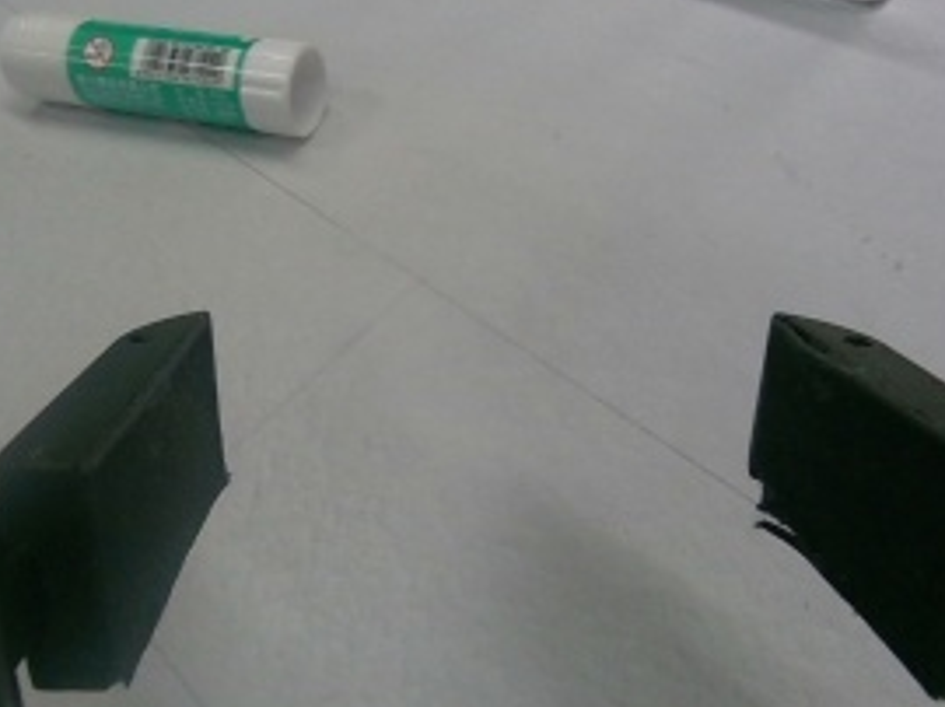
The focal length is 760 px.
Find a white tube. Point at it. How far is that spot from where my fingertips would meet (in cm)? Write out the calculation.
Where the fingertips would meet: at (478, 362), depth ~ 11.2 cm
White tube: at (204, 78), depth ~ 20.4 cm
Ahead = object depth - fingertip depth = 20.4 - 11.2 = 9.2 cm
Right of the fingertips ~ -6.6 cm
Down from the fingertips ~ -7.1 cm
Distance = sqrt(ahead**2 + right**2 + down**2) = sqrt(9.2**2 + (-6.6)**2 + (-7.1)**2) = 13.4 cm
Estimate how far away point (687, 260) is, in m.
0.180
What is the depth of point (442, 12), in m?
0.249
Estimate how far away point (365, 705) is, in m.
0.129
